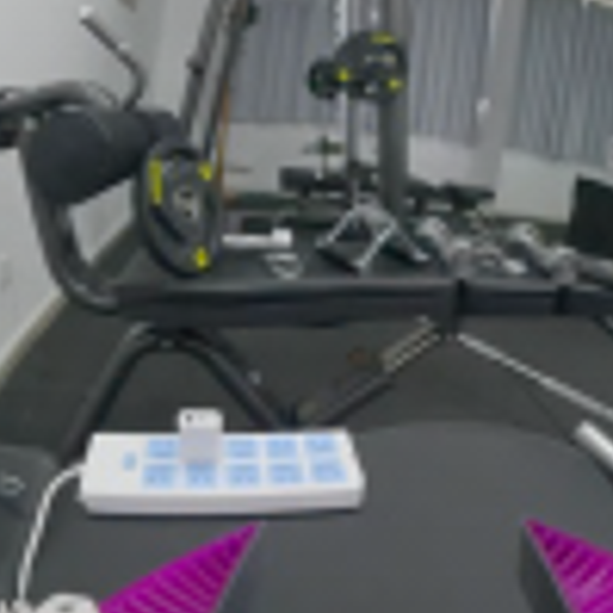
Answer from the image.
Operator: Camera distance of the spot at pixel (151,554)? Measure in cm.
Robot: I'd estimate 45.9 cm.
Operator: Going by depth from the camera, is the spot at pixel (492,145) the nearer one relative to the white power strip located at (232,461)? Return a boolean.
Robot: False
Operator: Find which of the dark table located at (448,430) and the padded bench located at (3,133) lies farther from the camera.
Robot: The padded bench is deeper.
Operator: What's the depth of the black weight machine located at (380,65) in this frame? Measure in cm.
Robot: 203.3 cm from the camera.
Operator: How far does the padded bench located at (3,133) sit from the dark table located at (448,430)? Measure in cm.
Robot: Around 100.6 cm, point to point.
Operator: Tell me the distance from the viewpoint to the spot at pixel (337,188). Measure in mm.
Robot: It's about 2653 mm away.
